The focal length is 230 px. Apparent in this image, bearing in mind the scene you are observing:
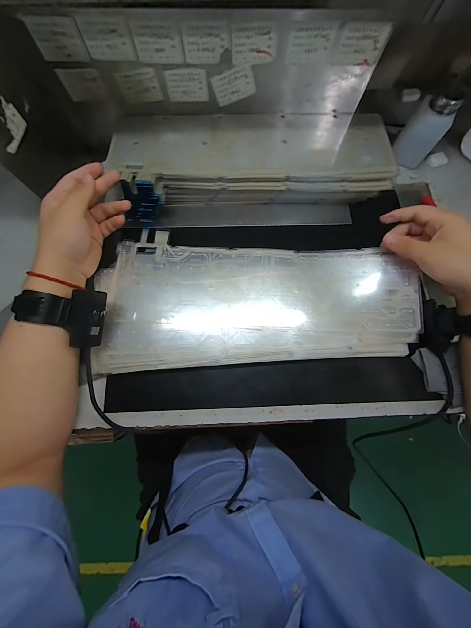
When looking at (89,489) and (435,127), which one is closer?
(435,127)

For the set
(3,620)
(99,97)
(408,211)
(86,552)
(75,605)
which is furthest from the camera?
(86,552)

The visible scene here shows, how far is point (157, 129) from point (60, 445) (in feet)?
1.57

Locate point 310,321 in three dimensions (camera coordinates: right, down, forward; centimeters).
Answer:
(10.6, 1.1, 32.0)

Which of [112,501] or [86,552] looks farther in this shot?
[112,501]

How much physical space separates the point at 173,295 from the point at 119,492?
47.0 cm

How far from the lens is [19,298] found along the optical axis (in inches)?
10.23

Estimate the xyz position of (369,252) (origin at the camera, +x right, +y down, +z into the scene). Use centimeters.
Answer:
(19.5, -8.9, 32.9)

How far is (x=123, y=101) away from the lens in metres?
0.35

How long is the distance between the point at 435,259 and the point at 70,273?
1.480 ft

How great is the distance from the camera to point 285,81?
33.1cm

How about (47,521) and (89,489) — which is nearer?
(47,521)

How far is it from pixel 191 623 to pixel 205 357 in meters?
0.22

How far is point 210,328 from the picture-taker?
31.3 centimetres

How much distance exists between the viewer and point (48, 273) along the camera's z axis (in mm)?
266

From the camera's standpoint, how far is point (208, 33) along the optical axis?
0.28 meters

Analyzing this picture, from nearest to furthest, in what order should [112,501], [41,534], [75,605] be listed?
[75,605] < [41,534] < [112,501]

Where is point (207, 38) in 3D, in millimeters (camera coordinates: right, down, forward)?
(-36, -350, 287)

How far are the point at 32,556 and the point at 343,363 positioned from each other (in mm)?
362

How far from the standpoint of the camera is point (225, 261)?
338 millimetres

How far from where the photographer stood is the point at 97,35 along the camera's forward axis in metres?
0.28

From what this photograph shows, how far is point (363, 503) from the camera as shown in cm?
105.1

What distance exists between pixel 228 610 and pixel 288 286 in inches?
12.89
